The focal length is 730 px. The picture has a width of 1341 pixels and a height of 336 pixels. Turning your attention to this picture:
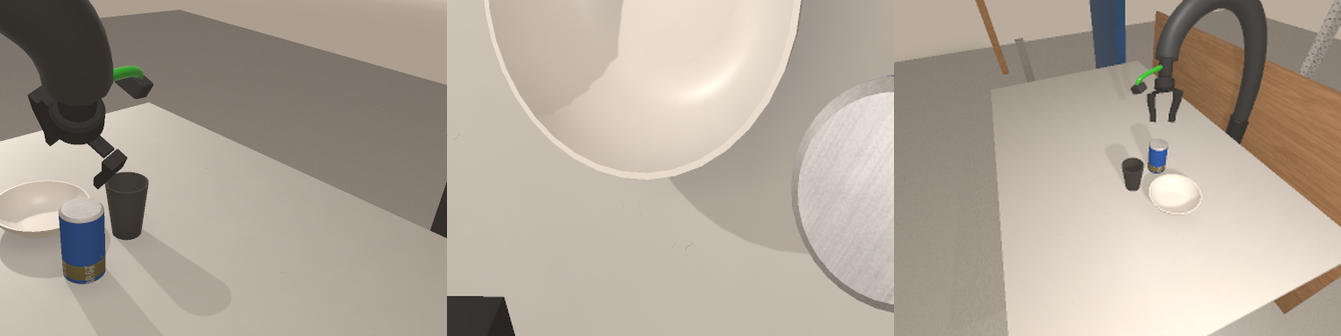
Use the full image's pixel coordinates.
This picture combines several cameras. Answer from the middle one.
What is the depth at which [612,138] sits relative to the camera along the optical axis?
1.193ft

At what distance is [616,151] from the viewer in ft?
1.174

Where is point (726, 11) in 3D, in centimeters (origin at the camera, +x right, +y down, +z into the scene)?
(2.6, -7.2, 34.2)

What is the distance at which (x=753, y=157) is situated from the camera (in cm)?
35.0

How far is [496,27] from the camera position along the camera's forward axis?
375mm

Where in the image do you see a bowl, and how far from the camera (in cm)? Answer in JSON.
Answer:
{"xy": [643, 33], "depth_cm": 37.1}

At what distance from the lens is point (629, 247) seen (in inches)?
15.83

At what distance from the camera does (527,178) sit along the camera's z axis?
437mm

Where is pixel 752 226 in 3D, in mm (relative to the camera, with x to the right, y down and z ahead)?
(40, 28, 356)

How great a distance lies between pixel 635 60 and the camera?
37.6 cm

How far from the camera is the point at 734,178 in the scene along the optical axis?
0.358 meters
